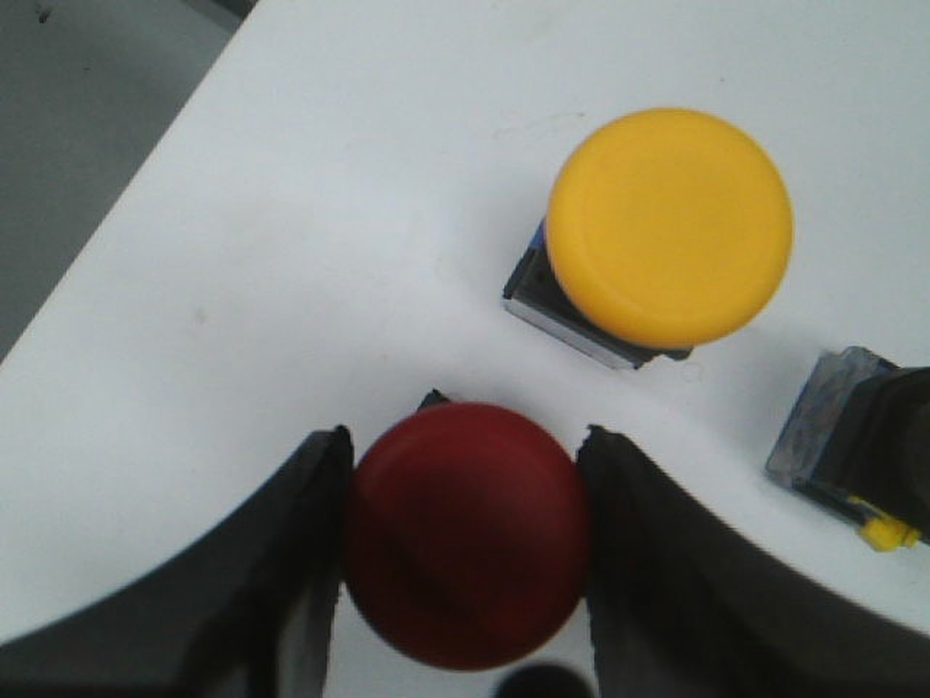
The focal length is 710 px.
For a grab at the centre of this view, which way should the robot correct to get the yellow button @ [670, 214], left or right?
Answer:
right
Is a rightward move in the image the correct choice for getting from the red button @ [467, 551] to the yellow button @ [670, 214]?
Answer:
yes
